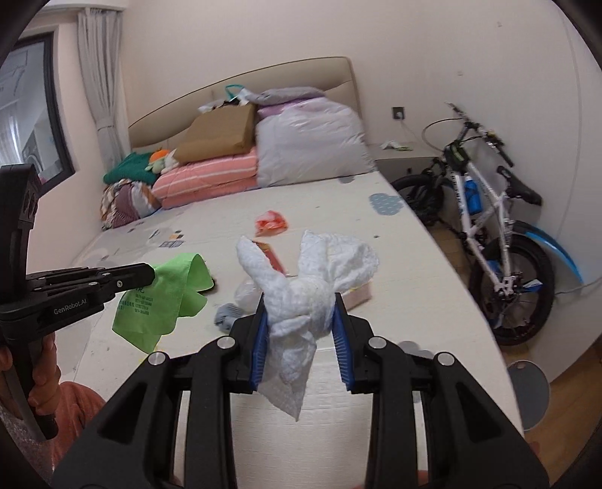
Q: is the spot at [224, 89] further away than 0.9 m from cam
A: yes
